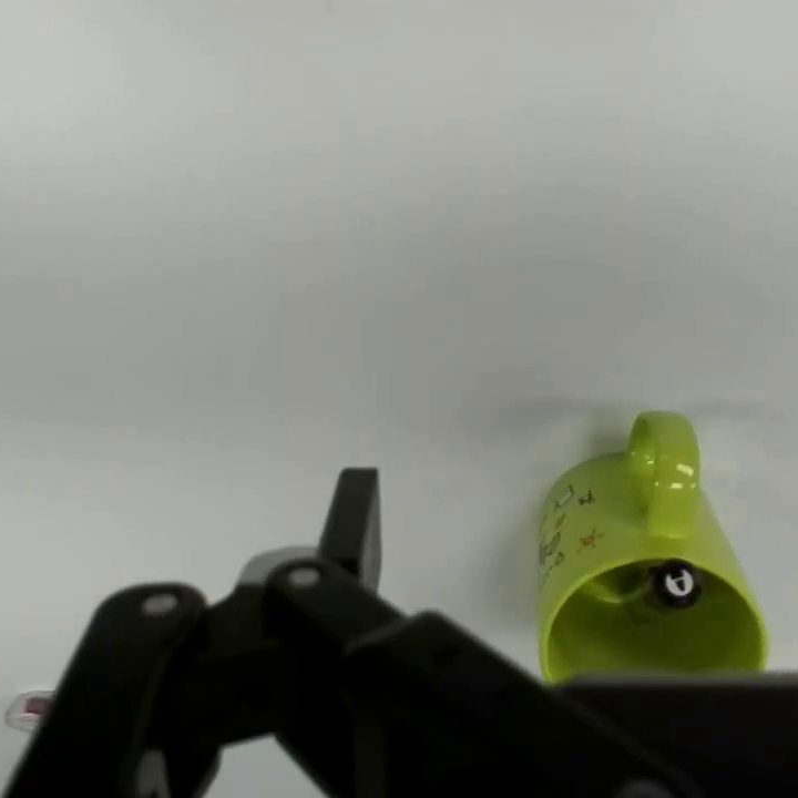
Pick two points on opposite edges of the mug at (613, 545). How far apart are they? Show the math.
Actual size ≈ 7.5 cm
Edges: (538, 550), (725, 540)
Size in the image = √((725 − 538)² + (550 − 540)²) = 187 px
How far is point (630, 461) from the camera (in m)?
0.35
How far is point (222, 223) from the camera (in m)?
0.36
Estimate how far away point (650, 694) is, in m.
0.10
